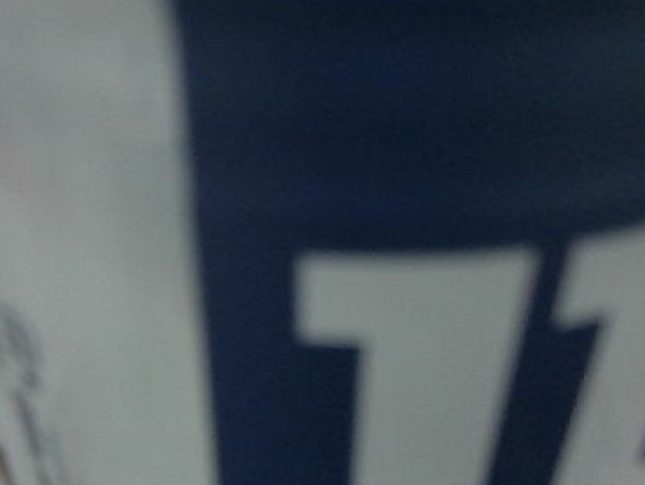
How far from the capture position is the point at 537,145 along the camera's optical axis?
134 millimetres

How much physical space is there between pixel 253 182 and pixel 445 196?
3.0 centimetres

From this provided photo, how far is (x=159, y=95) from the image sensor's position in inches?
4.86

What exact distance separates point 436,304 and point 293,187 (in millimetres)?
30

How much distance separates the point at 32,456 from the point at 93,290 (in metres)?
0.045

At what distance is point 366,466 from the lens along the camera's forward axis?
0.129 metres

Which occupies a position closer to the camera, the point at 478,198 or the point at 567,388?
the point at 478,198

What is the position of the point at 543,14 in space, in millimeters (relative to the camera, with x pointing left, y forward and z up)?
(-36, 133, 37)

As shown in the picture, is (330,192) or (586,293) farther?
(586,293)

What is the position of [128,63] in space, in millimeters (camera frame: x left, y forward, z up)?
(31, 126, 29)

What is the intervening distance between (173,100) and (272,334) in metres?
0.039

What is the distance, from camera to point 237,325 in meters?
0.121

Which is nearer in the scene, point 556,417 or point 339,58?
point 339,58

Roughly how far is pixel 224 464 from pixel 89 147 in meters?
0.055

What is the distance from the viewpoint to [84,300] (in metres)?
0.132

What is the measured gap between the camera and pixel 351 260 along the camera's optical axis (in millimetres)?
122

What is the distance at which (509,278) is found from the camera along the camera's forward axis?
136 millimetres

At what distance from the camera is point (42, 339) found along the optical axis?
140 millimetres

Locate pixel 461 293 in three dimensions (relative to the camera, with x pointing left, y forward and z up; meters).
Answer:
(-0.022, 0.130, -0.008)

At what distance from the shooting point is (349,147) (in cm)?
12.0
